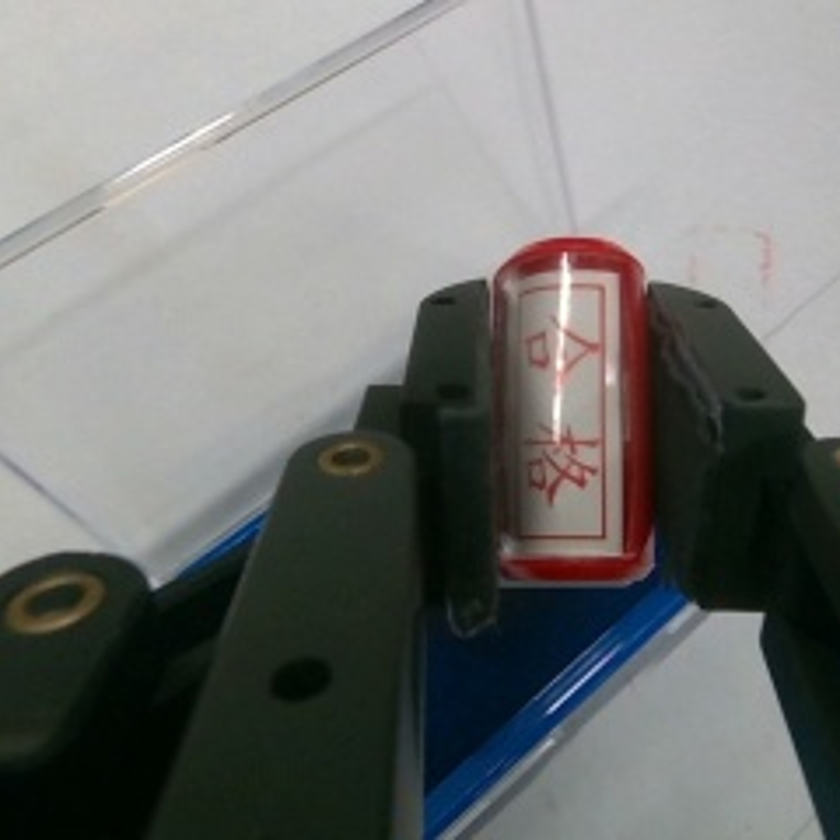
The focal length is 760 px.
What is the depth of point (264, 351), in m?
0.219
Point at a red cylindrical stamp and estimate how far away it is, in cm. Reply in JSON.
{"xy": [568, 285], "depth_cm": 10.5}
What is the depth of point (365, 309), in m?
0.225
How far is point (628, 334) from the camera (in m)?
0.105
